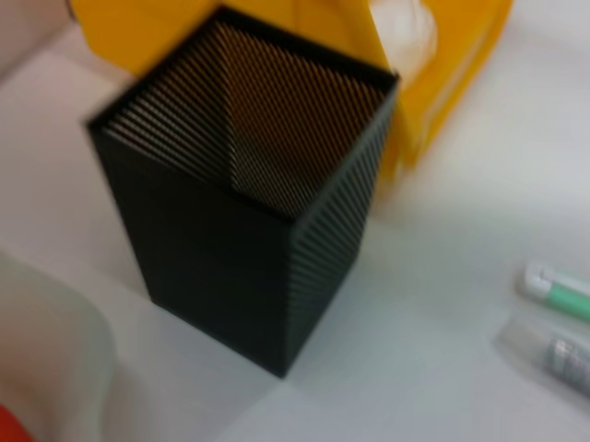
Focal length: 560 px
Prompt: quick q: the spot at pixel (160, 266) farther from cam than the spot at pixel (457, 303)? Yes or no?
Response: no

Prompt: quick q: the spot at pixel (180, 63) under 10 cm from the cam? Yes or no?
Response: no

Prompt: Hey, which is nearer the camera, the spot at pixel (71, 181) or the spot at pixel (322, 17)?
Response: the spot at pixel (322, 17)

Prompt: Distance of the spot at pixel (179, 271) from the lens?
Response: roughly 21.0 cm

